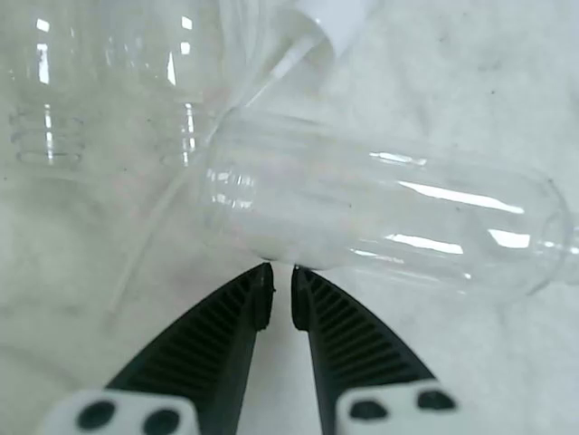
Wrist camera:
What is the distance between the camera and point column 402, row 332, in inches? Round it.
around 5 in
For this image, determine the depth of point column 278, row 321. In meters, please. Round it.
around 0.14 m
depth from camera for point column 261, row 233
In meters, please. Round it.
around 0.14 m
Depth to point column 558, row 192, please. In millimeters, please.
around 137 mm
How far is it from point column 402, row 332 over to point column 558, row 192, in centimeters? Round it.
around 7 cm
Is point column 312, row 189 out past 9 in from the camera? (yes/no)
no
